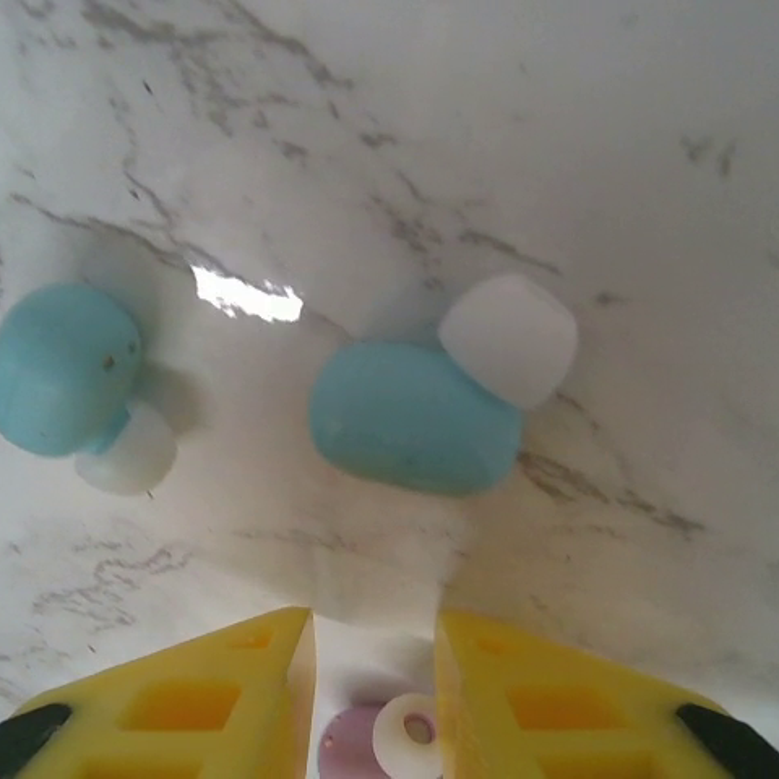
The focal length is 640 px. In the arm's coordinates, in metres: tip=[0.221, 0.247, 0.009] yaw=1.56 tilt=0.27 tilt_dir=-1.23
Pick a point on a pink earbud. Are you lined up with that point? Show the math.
Pink earbud: pixel (380, 739)
Spot straight below the gripper: (378, 624)
Error right in the picture ~ 0.002 m
Error up in the picture ~ -0.018 m
Picture right, in the arm's axes = (cos(yaw), sin(yaw)) = (cos(1.56), sin(1.56)) = (0.011, 1.000)
Picture up, in the arm's axes = (-sin(yaw), cos(yaw)) = (-1.000, 0.011)
Move = error right * picture right + error up * picture up = 0.002 * (0.011, 1.000) + (-0.018) * (-1.000, 0.011) = (0.018, 0.002) m
New position = tip + move = (0.221, 0.247) + (0.018, 0.002) = (0.239, 0.249) m
Distance to move = sqrt(0.018**2 + 0.002**2) = 0.018 m
Lined up (within 0.02 m)? 0.018 < 0.02, so yes
